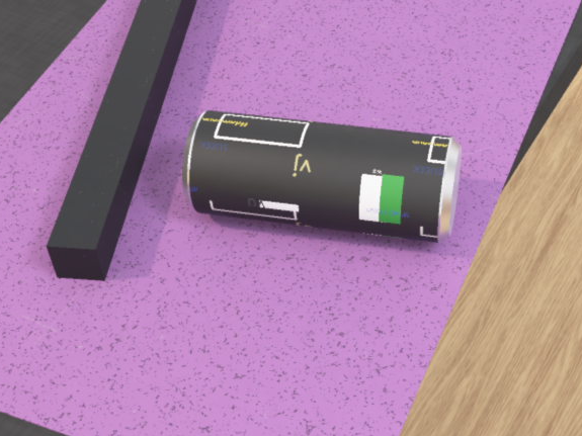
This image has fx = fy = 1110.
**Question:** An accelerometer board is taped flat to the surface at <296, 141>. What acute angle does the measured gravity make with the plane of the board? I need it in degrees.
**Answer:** 81 deg.

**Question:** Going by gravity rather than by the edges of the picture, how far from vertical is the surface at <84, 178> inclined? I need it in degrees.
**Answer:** 90 deg.

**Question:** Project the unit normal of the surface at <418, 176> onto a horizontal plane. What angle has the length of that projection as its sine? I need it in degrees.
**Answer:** 34 deg.

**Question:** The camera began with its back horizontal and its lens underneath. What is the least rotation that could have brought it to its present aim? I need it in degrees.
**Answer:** 43 deg.

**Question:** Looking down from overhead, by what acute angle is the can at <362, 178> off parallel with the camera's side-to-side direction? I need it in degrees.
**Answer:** 13 deg.

